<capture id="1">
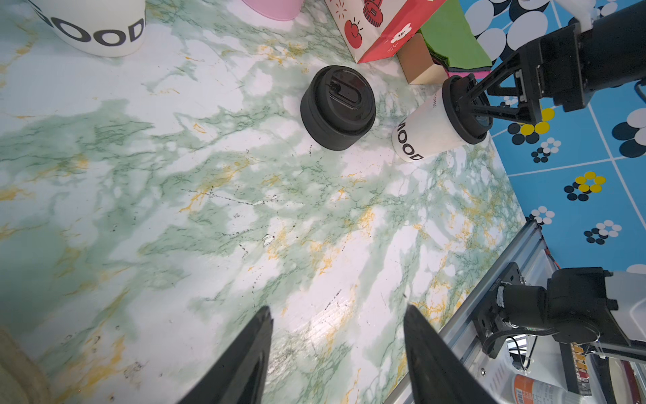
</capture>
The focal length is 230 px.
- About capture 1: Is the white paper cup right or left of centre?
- left
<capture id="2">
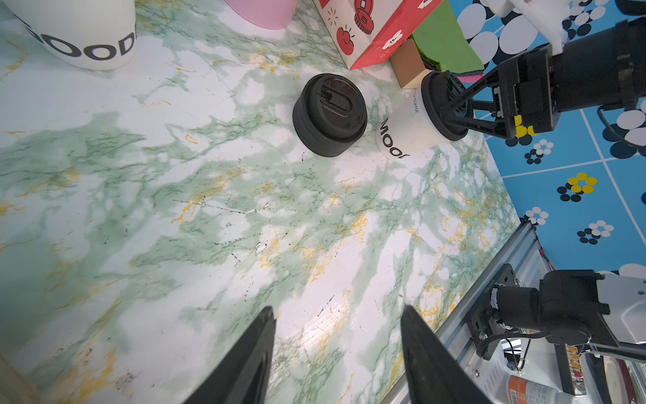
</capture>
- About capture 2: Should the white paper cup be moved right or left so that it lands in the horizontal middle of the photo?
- right
